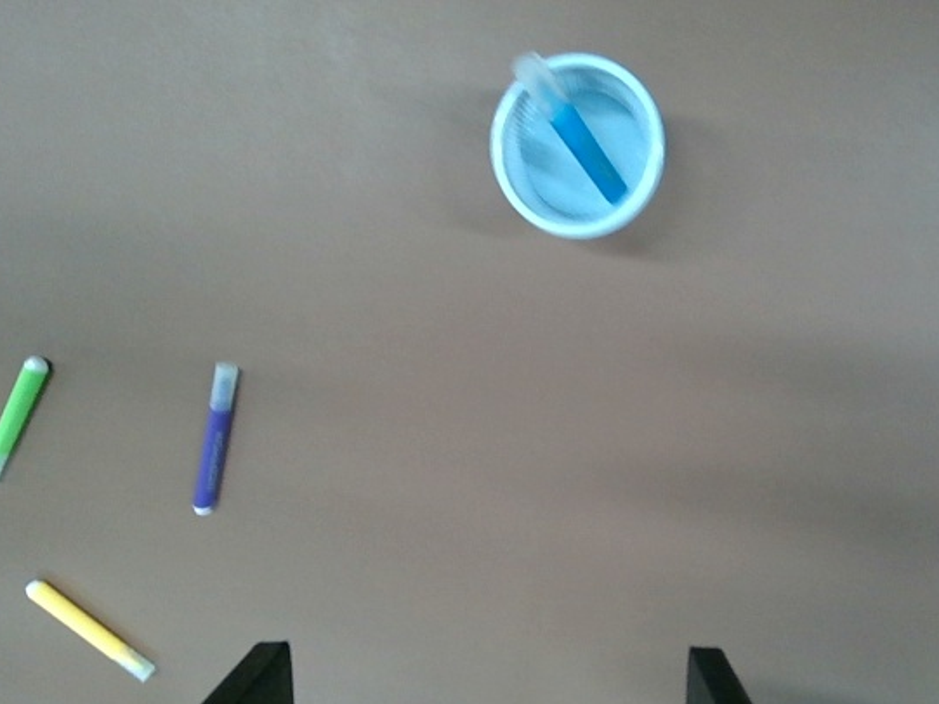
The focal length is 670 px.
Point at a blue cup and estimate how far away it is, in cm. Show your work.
Pixel: (519, 191)
Edge pixels: (492, 146), (663, 146)
Apparent size = 663 - 492 = 171 px
True size ≈ 9.3 cm
Depth = focal length · true size / apparent size = 670 · 9.3 / 171 = 36.4 cm
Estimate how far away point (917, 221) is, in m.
0.440
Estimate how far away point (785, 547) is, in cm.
52.4
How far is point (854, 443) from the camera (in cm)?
49.3
